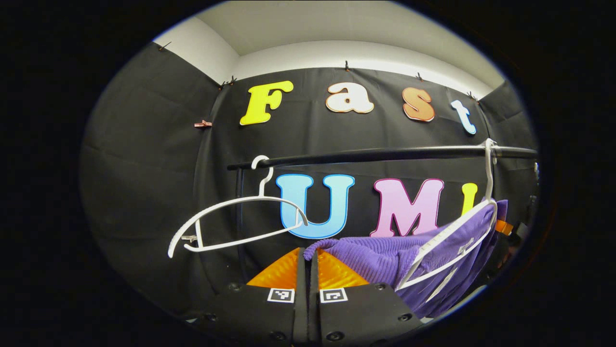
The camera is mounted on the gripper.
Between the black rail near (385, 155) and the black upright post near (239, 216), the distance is 35 centimeters.
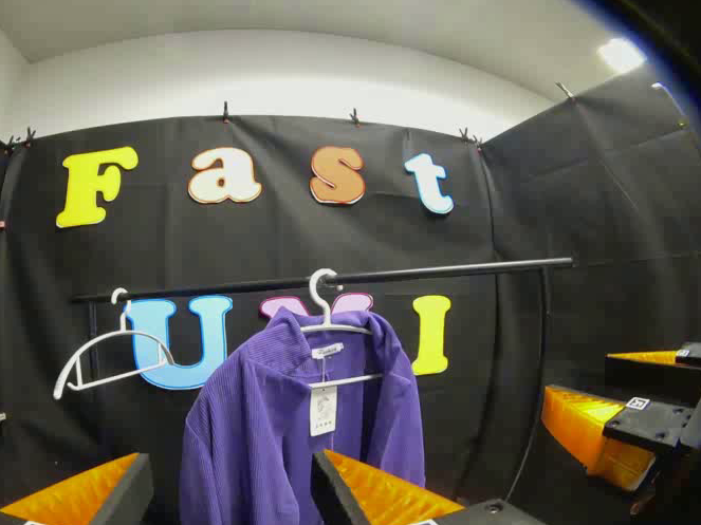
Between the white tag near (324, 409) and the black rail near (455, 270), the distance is 33 centimeters.
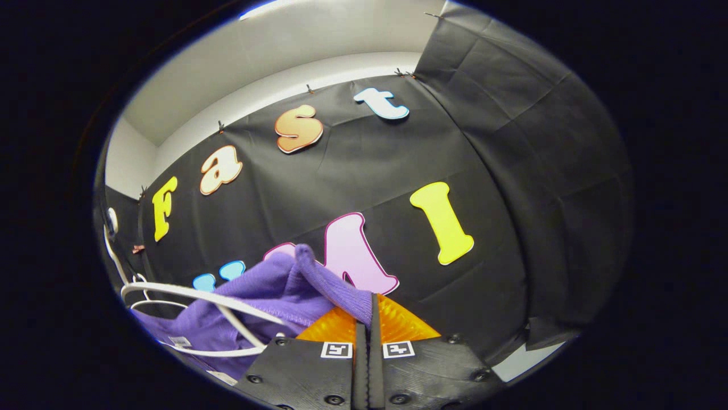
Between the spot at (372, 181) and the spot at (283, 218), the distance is 31 centimeters.
